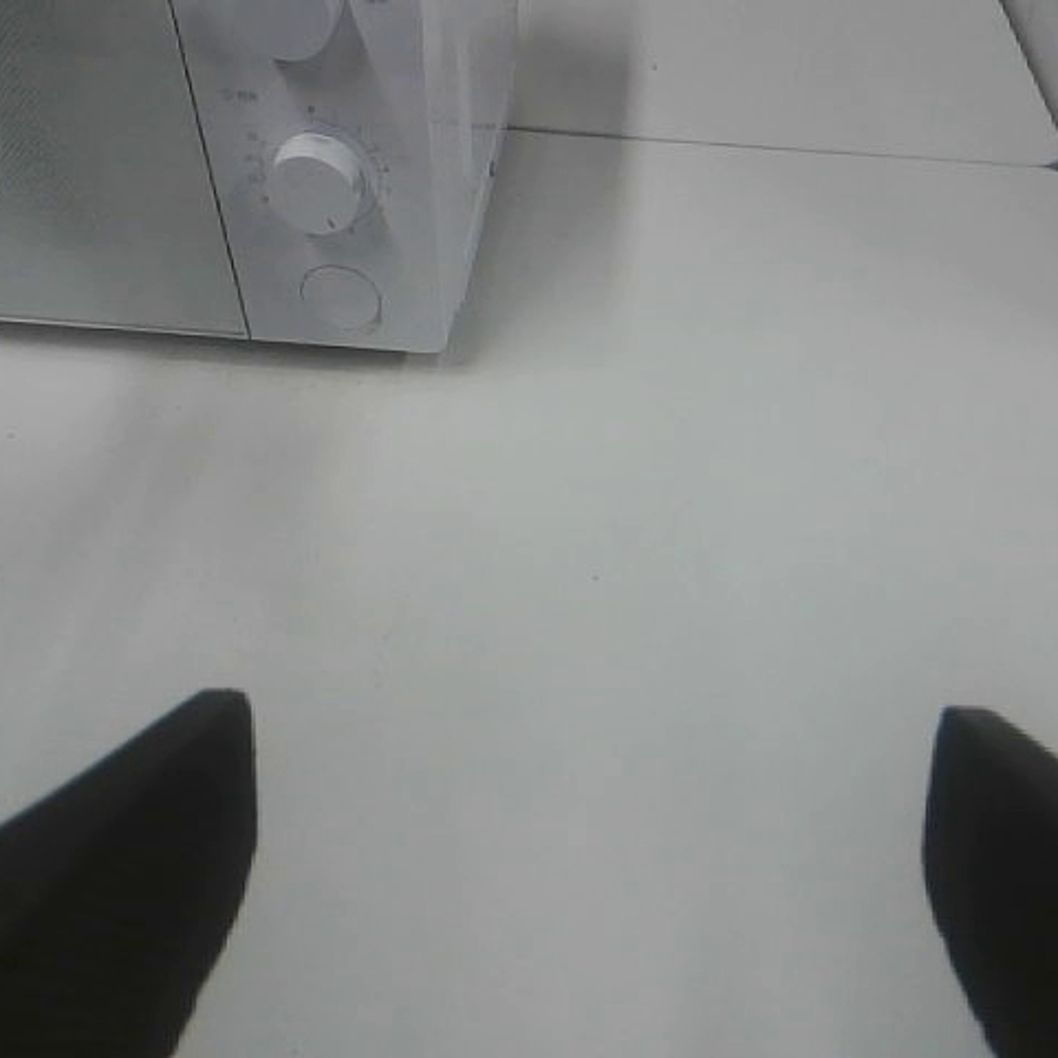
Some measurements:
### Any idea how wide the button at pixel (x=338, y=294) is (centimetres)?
Just about 3.6 centimetres.

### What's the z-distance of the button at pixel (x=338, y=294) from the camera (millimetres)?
The camera is 496 millimetres from the button at pixel (x=338, y=294).

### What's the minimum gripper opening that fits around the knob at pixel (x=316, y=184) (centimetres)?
I'd put it at 3.8 centimetres.

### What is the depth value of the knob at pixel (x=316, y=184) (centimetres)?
I'd say 44.0 centimetres.

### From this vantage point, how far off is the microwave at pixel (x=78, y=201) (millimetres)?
That's 470 millimetres.

